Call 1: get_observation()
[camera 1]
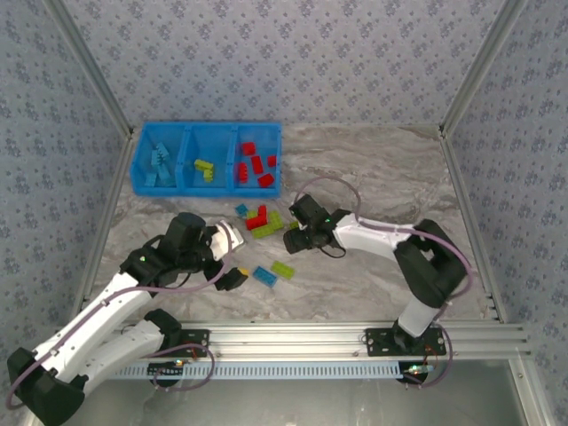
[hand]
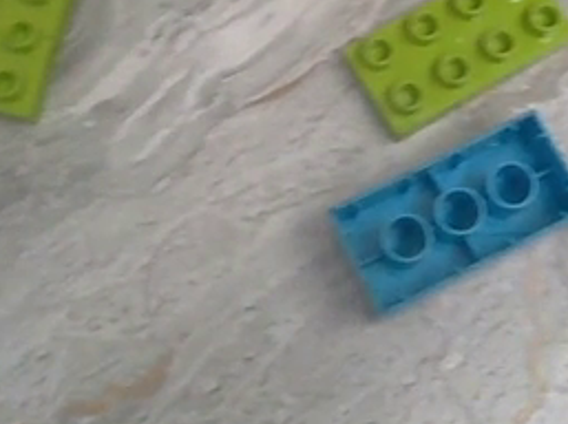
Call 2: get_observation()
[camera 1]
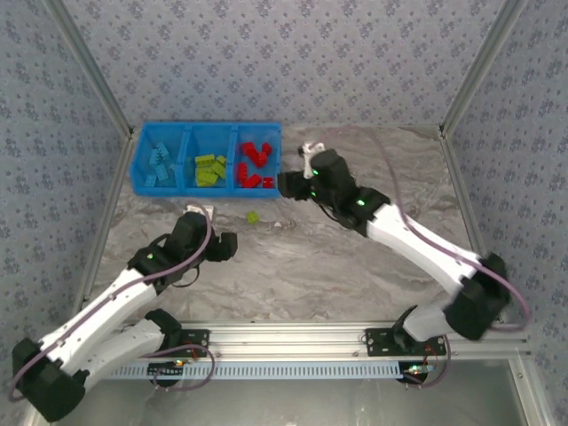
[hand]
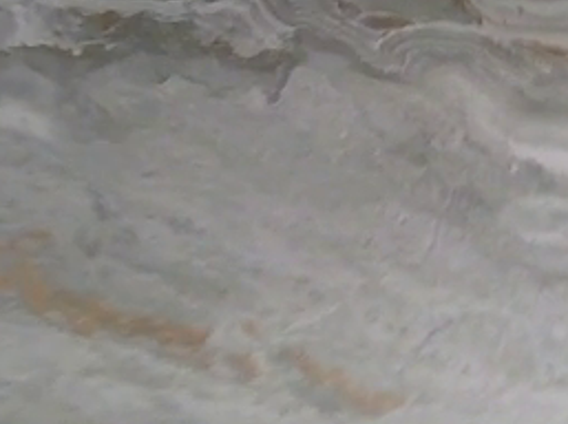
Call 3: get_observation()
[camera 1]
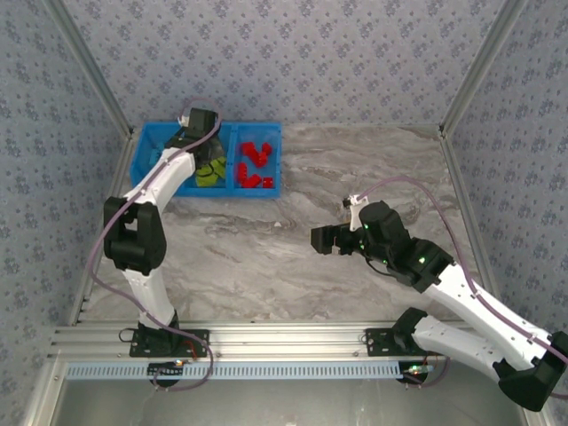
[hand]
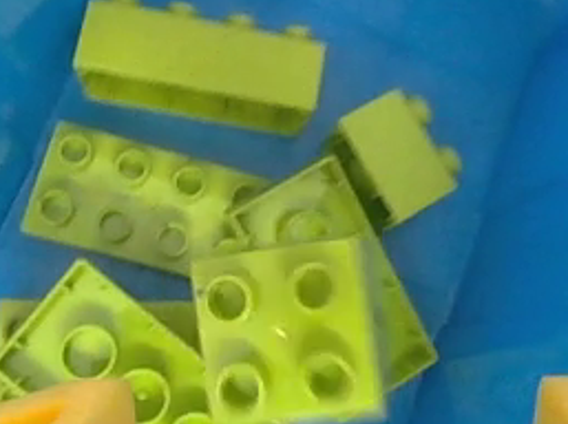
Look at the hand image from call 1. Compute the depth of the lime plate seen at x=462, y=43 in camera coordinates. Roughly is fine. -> about 25cm
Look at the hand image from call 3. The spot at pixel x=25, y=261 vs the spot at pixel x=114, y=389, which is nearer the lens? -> the spot at pixel x=114, y=389
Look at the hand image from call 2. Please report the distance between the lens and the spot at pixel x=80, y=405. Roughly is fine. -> about 23cm
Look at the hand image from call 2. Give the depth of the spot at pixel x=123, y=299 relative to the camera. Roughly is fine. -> about 23cm
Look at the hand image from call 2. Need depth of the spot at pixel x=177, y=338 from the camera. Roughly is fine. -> about 23cm
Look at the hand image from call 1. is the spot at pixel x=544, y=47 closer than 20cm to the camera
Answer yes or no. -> no
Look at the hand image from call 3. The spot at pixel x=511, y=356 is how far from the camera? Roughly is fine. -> about 20cm
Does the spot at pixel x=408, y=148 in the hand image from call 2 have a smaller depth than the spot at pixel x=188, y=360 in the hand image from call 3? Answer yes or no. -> no
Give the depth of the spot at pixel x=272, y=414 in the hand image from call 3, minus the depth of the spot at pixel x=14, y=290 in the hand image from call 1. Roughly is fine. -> -8cm
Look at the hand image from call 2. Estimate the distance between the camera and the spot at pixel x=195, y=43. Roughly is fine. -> about 24cm
